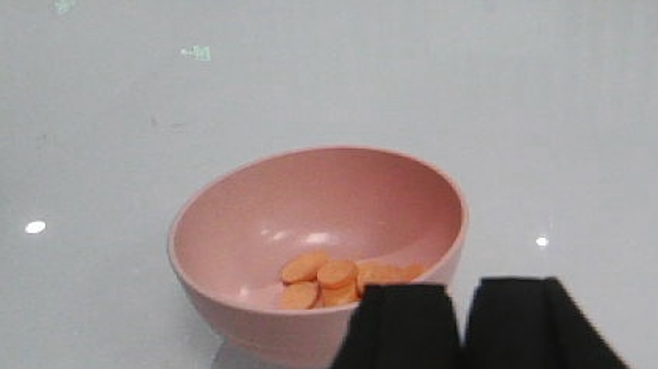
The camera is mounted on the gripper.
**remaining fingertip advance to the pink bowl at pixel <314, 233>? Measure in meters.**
Approx. 0.274 metres.

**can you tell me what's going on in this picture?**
a tilted pink bowl sits on a pale, shiny surface with some orange slices gathered inside it. dark gripper fingers reach in from the bottom edge, near the right side of the bowl. a few bright light reflections show up on the surface.

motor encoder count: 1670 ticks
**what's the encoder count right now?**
the motor encoder reads 1670 ticks.

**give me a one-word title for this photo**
tilted

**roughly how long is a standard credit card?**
a standard credit card is about 8.6 centimeters long.

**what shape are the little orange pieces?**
flat, rounded discs

